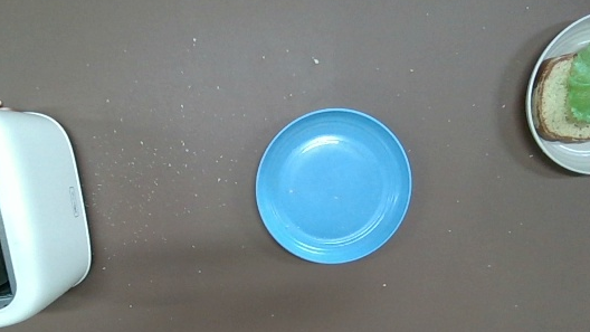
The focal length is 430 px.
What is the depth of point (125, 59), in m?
0.54
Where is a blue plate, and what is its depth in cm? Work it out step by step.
Position in the image: (333, 183)
Edges: (333, 108), (333, 263)
Size in the image = 263 - 108 = 155 px
Real size: about 19.7 cm
Depth = focal length * real size / size in the image = 430 * 19.7 / 155 = 54.7 cm
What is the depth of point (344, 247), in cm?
57.4
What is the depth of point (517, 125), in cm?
56.1
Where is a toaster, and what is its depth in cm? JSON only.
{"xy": [3, 164], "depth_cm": 40.9}
